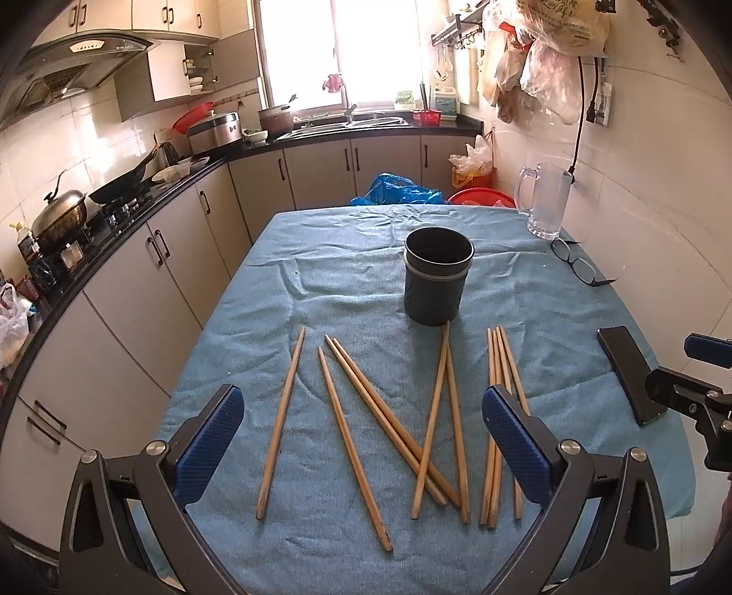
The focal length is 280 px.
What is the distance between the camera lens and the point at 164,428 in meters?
0.251

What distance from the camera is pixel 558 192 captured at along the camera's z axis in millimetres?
429

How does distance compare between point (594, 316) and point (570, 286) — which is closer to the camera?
point (594, 316)

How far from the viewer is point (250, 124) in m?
1.582

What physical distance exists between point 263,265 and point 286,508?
0.399m

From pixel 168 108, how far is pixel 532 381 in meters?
2.282

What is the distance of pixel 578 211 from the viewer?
1.941ft

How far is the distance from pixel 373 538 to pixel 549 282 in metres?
0.440

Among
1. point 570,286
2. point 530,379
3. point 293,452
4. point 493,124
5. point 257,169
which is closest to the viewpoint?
point 293,452

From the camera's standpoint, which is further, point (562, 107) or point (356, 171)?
point (356, 171)

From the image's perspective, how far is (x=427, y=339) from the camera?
0.337m

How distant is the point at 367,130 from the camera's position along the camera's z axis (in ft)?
4.071

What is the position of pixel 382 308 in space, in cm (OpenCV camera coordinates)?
(2.4, 0.4, 38.1)

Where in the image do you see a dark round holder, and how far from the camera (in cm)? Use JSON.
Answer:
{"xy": [437, 274], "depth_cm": 29.4}

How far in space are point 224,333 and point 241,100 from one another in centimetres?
196.5

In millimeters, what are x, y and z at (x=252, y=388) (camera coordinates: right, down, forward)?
(-128, 96, 297)

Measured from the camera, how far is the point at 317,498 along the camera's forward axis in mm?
206

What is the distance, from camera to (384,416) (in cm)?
26.3
